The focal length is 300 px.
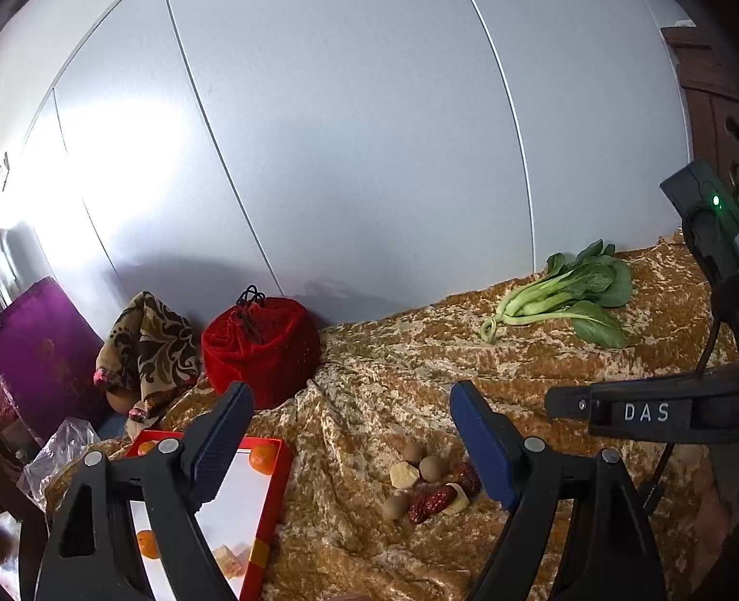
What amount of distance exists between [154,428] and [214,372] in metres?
0.157

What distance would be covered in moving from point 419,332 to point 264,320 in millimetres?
203

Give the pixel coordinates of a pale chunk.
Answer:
(229, 561)

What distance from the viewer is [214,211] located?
38.7cm

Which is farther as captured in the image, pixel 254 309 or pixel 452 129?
pixel 254 309

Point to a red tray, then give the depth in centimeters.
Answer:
(270, 518), 20.5 centimeters

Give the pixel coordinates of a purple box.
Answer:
(40, 354)

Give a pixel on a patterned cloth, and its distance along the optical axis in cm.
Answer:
(145,344), 37.5 cm

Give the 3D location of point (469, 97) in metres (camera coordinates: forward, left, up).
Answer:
(0.279, -0.124, 0.242)

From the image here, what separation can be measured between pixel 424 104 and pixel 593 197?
270 mm

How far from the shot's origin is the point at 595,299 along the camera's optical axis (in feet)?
0.998

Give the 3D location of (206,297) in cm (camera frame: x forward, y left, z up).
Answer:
(47.4, 29.2, 0.7)

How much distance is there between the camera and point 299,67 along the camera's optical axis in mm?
273

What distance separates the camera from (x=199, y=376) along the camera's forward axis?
44.2cm

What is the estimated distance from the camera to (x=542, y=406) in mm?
239

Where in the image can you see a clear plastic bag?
[59, 450]

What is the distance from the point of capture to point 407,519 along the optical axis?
0.662 feet

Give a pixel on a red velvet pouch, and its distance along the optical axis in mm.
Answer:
(260,344), 339 mm

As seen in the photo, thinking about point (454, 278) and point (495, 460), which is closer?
point (495, 460)

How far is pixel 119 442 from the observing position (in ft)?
0.991

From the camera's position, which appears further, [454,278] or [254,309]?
[454,278]

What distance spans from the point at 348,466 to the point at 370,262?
0.268 metres

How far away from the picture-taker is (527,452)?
68mm
